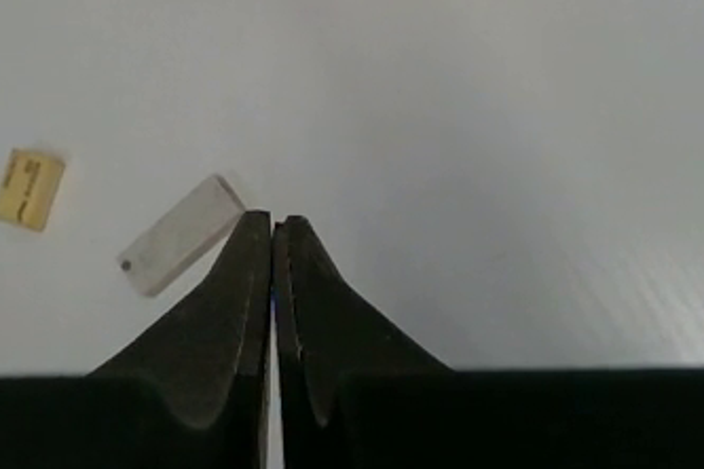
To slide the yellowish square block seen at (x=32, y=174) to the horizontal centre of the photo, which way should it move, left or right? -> right
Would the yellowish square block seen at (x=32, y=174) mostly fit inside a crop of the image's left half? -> yes
